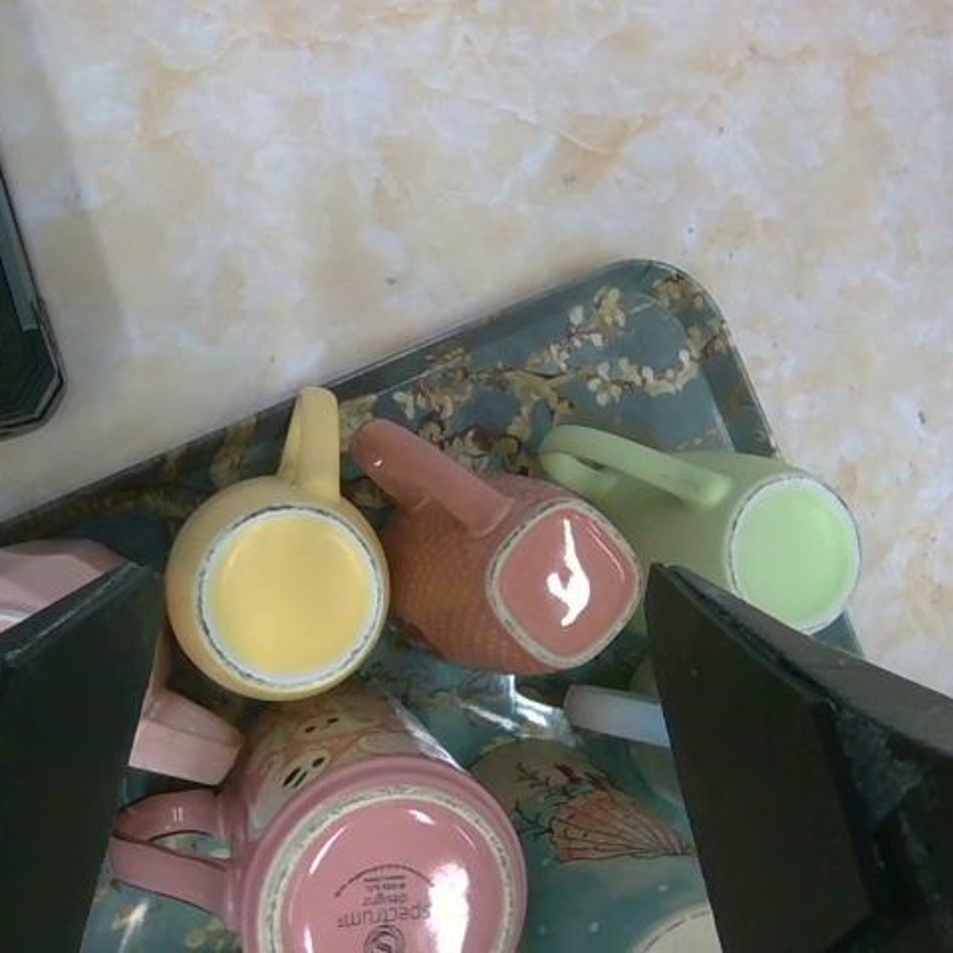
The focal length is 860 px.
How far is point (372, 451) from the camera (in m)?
0.314
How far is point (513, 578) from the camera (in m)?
0.271
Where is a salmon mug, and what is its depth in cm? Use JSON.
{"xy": [370, 864], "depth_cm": 24.7}
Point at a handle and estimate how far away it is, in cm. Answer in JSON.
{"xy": [417, 475], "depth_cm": 29.6}
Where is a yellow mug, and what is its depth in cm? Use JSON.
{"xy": [276, 584], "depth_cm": 25.4}
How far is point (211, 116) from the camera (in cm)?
36.5
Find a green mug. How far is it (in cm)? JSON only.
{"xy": [721, 515], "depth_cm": 29.5}
